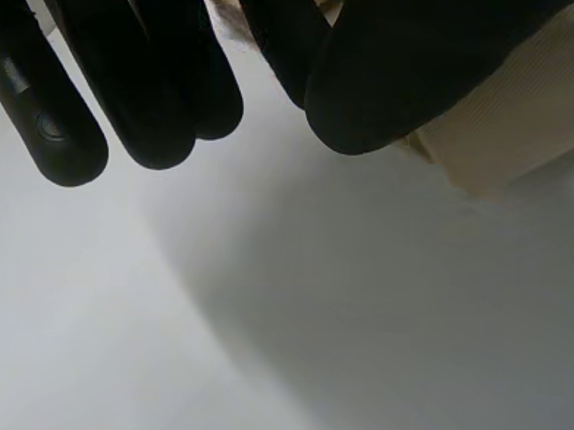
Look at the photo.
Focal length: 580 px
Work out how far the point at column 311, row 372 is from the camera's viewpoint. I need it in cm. 16.4
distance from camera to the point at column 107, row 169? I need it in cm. 29.8
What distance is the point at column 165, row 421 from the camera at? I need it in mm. 176
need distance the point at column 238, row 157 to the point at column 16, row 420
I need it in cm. 13.3
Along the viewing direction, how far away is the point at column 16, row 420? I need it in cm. 21.5
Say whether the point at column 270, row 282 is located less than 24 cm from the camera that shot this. yes
